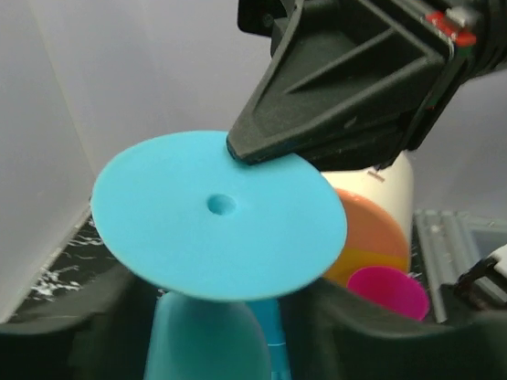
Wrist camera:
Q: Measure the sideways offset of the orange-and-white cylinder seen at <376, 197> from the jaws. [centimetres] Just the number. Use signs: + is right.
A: 17.9
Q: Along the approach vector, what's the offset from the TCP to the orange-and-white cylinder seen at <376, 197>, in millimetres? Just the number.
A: 193
